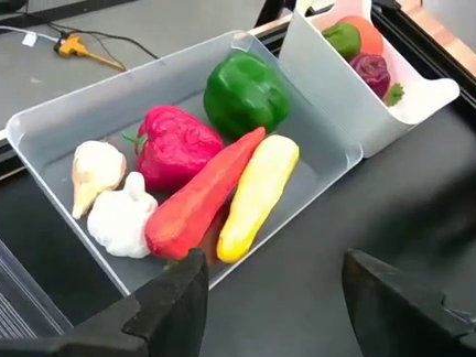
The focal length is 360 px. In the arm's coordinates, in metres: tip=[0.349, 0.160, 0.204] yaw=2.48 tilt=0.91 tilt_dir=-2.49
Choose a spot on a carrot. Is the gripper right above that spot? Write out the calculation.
Carrot: pixel (208, 193)
Where the gripper would land: (175, 351)
Gap right in the picture ≈ 0.005 m
Gap up in the picture ≈ 0.107 m
Picture right, in the arm's axes = (cos(yaw), sin(yaw)) = (cos(2.48), sin(2.48)) = (-0.789, 0.614)
Picture up, in the arm's axes = (-sin(yaw), cos(yaw)) = (-0.614, -0.789)
Move = gap right × picture right + gap up × picture up = 0.005 × (-0.789, 0.614) + 0.107 × (-0.614, -0.789) = (-0.070, -0.081) m
Target = tip + move = (0.349, 0.160) + (-0.070, -0.081) = (0.279, 0.079) m
Length of the move = √((-0.070)² + (-0.081)²) = 0.107 m
Lined up (within 0.02 m)? 0.107 ≥ 0.02, so no
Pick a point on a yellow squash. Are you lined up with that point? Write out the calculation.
Yellow squash: pixel (259, 198)
Where the gripper would land: (175, 351)
Gap right in the picture ≈ 0.047 m
Gap up in the picture ≈ 0.107 m
Picture right, in the arm's axes = (cos(yaw), sin(yaw)) = (cos(2.48), sin(2.48)) = (-0.789, 0.614)
Picture up, in the arm's axes = (-sin(yaw), cos(yaw)) = (-0.614, -0.789)
Move = gap right × picture right + gap up × picture up = 0.047 × (-0.789, 0.614) + 0.107 × (-0.614, -0.789) = (-0.103, -0.056) m
Target = tip + move = (0.349, 0.160) + (-0.103, -0.056) = (0.246, 0.104) m
Length of the move = √((-0.103)² + (-0.056)²) = 0.117 m
Lined up (within 0.02 m)? 0.117 ≥ 0.02, so no
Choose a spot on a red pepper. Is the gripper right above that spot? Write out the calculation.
Red pepper: pixel (174, 149)
Where the gripper would land: (175, 351)
Gap right in the picture ≈ -0.024 m
Gap up in the picture ≈ 0.143 m
Picture right, in the arm's axes = (cos(yaw), sin(yaw)) = (cos(2.48), sin(2.48)) = (-0.789, 0.614)
Picture up, in the arm's axes = (-sin(yaw), cos(yaw)) = (-0.614, -0.789)
Move = gap right × picture right + gap up × picture up = -0.024 × (-0.789, 0.614) + 0.143 × (-0.614, -0.789) = (-0.069, -0.128) m
Target = tip + move = (0.349, 0.160) + (-0.069, -0.128) = (0.280, 0.032) m
Length of the move = √((-0.069)² + (-0.128)²) = 0.145 m
Lined up (within 0.02 m)? 0.145 ≥ 0.02, so no
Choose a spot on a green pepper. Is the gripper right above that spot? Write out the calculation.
Green pepper: pixel (245, 94)
Where the gripper would land: (175, 351)
Gap right in the picture ≈ 0.033 m
Gap up in the picture ≈ 0.215 m
Picture right, in the arm's axes = (cos(yaw), sin(yaw)) = (cos(2.48), sin(2.48)) = (-0.789, 0.614)
Picture up, in the arm's axes = (-sin(yaw), cos(yaw)) = (-0.614, -0.789)
Move = gap right × picture right + gap up × picture up = 0.033 × (-0.789, 0.614) + 0.215 × (-0.614, -0.789) = (-0.158, -0.149) m
Target = tip + move = (0.349, 0.160) + (-0.158, -0.149) = (0.191, 0.011) m
Length of the move = √((-0.158)² + (-0.149)²) = 0.217 m
Lined up (within 0.02 m)? 0.217 ≥ 0.02, so no
